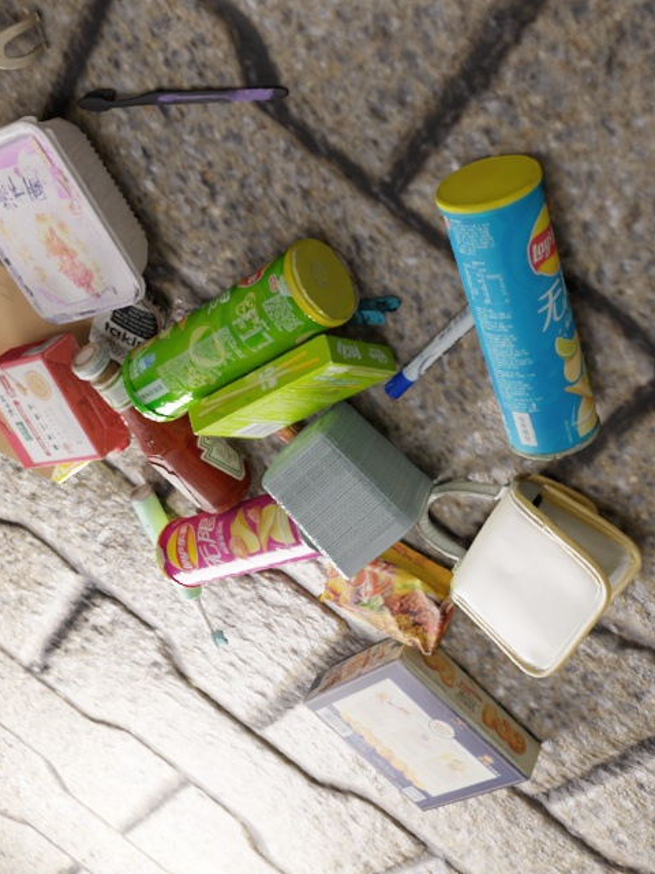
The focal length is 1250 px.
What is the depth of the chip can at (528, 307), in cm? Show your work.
Edges: (484, 157), (553, 457)
Real size across the view ≈ 21.4 cm
Size in pixels = √((553 - 484)² + (457 - 157)²) = 308 px
Depth = focal length × real size / size in pixels = 1250 × 21.4 / 308 = 86.9 cm
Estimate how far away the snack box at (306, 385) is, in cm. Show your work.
Edges: (195, 434), (387, 346)
Real size across the view ≈ 17.0 cm
Size in pixels = √((387 - 195)² + (434 - 346)²) = 211 px
Depth = focal length × real size / size in pixels = 1250 × 17.0 / 211 = 100.7 cm
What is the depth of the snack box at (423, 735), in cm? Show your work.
Edges: (355, 654), (500, 789)
Real size across the view ≈ 19.9 cm
Size in pixels = √((500 - 355)² + (789 - 654)²) = 198 px
Depth = focal length × real size / size in pixels = 1250 × 19.9 / 198 = 125.6 cm
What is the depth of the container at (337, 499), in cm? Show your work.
Edges: (297, 433), (403, 538)
Real size across the view ≈ 12.4 cm
Size in pixels = √((403 - 297)² + (538 - 433)²) = 149 px
Depth = focal length × real size / size in pixels = 1250 × 12.4 / 149 = 104.0 cm
